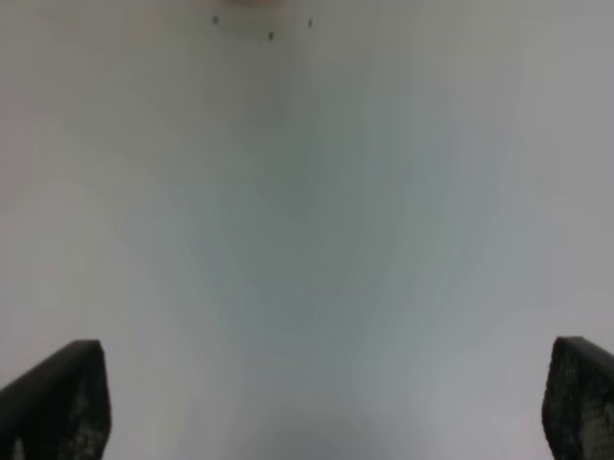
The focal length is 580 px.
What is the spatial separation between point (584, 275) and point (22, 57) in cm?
30.9

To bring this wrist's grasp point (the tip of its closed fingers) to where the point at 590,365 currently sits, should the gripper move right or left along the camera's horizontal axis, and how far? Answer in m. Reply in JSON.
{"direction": "right", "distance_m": 0.051}

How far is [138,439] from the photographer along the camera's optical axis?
0.988 feet

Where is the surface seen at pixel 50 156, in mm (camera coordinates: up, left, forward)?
(38, 131, 300)

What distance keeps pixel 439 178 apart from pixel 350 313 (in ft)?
0.276

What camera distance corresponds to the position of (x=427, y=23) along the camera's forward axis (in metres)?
0.305

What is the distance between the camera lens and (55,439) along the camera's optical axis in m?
0.104

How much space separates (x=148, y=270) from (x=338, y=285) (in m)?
0.098

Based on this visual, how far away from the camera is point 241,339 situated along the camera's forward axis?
0.990 feet

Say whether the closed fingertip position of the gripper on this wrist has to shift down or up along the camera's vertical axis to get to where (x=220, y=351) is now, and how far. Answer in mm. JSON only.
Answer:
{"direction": "down", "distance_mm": 32}

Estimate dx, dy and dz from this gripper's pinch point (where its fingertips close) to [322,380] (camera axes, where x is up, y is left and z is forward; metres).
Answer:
(-0.048, -0.005, 0.183)

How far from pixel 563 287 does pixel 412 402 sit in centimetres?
9.8

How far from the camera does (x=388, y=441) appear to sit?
30.4 cm

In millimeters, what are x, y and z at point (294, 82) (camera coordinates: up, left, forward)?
(77, 8, 303)

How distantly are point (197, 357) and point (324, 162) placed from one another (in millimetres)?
120

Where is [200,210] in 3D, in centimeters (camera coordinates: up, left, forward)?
(1.1, 5.6, 30.1)

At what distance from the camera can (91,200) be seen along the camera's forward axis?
0.300m

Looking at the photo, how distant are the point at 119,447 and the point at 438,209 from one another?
0.670ft

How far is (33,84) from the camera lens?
30.0 cm

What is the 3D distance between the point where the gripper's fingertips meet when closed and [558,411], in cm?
5.2

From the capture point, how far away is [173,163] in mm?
301

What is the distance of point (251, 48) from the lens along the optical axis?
0.303 meters
